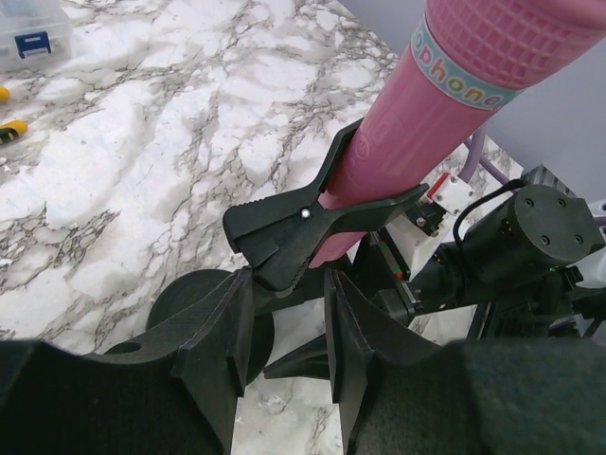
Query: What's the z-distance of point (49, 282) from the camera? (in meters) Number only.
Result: 0.294
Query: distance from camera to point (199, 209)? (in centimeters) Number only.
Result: 37.5
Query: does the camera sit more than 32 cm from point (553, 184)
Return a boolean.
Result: true
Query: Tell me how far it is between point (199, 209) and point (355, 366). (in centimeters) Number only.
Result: 32.4
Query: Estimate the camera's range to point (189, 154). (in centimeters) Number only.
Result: 39.7
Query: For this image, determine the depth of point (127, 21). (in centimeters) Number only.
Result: 44.1
